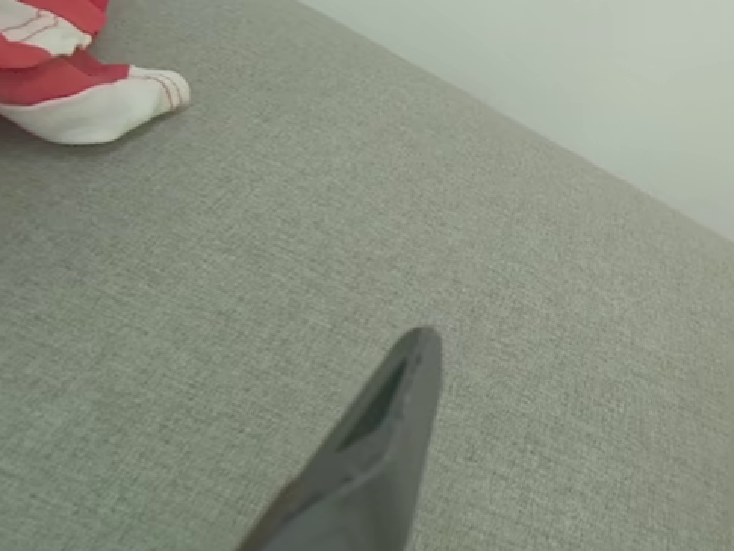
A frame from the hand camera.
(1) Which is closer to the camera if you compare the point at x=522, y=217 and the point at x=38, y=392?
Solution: the point at x=38, y=392
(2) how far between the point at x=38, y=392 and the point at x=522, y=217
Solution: 216mm
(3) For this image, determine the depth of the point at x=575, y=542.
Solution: 218mm
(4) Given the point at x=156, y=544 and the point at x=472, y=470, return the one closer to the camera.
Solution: the point at x=156, y=544
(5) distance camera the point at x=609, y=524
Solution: 226mm
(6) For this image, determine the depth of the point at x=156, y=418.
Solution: 220mm
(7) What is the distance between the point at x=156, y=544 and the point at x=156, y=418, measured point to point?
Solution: 37mm
